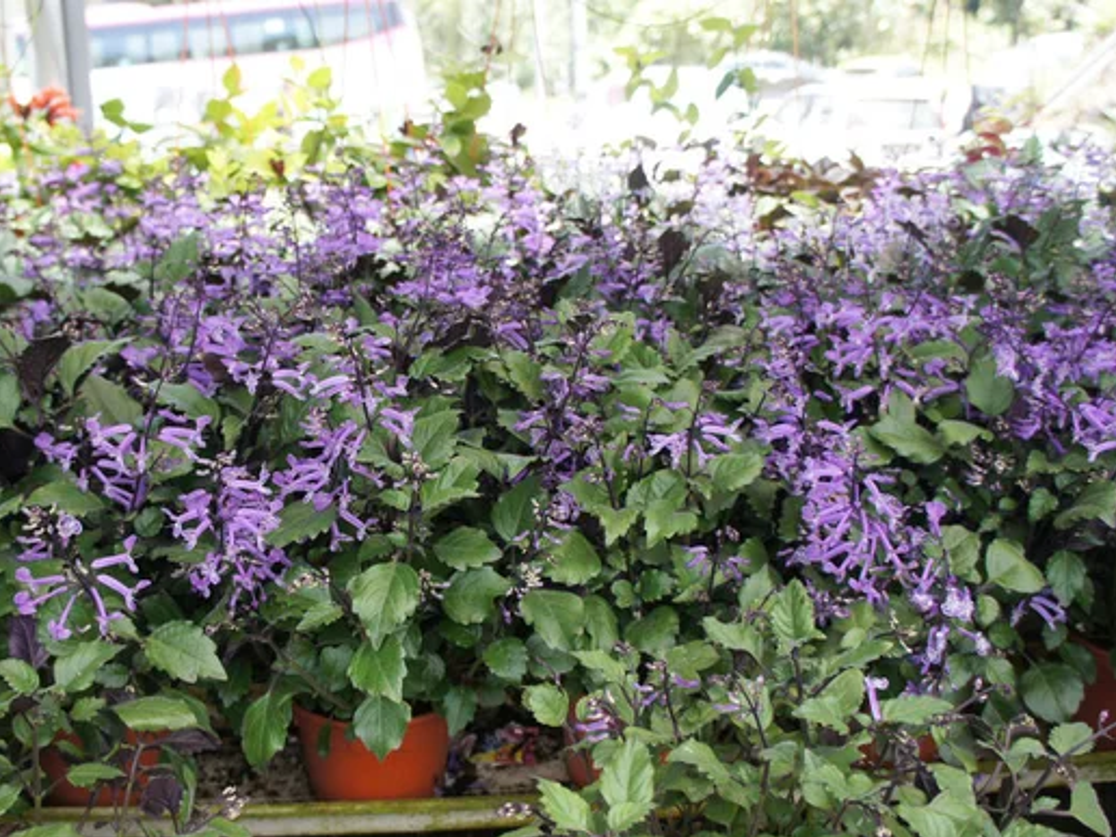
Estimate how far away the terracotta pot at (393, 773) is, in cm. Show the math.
Endpoints: (301, 752), (447, 757)
Physical size ≈ 22.7 cm
Size in pixels = √((447 − 301)² + (757 − 752)²) = 146 px
Focal length ≈ 1230 px
Depth = focal length × physical size ÷ size in pixels = 1230 × 22.7 ÷ 146 = 191.2 cm
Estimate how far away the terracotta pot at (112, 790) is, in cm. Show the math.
Endpoints: (39, 763), (159, 759)
Physical size ≈ 18.1 cm
Size in pixels = √((159 − 39)² + (763 − 759)²) = 120 px
Depth = focal length × physical size ÷ size in pixels = 1230 × 18.1 ÷ 120 = 185.5 cm
